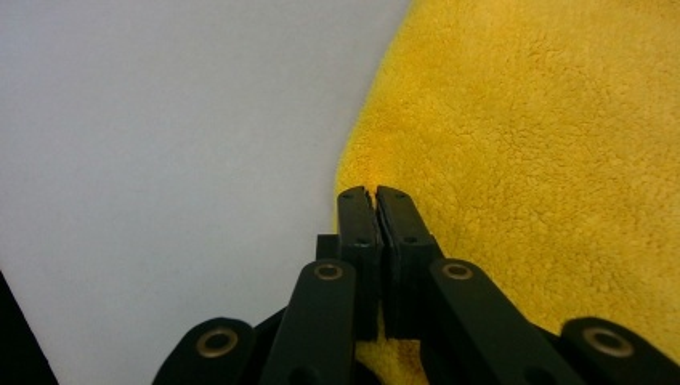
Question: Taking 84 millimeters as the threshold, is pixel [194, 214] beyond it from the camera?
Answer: yes

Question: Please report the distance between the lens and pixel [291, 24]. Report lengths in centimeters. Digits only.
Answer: 16.3

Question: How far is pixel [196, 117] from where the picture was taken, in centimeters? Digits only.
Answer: 14.3

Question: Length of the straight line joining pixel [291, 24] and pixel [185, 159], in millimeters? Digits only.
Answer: 81

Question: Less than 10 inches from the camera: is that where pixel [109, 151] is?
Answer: yes

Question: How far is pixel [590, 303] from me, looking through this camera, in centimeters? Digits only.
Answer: 8.7

